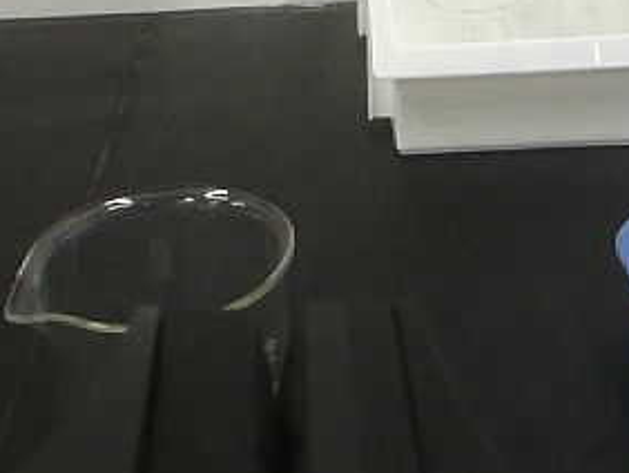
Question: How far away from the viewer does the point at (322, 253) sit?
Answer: Around 49.4 cm.

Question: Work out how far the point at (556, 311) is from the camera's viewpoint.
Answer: Around 45.1 cm.

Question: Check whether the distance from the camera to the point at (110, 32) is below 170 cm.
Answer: Yes.

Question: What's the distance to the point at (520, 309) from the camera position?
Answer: Around 45.3 cm.

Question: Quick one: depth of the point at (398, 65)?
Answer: Around 52.9 cm.

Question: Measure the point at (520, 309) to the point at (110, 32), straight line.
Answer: Around 43.0 cm.

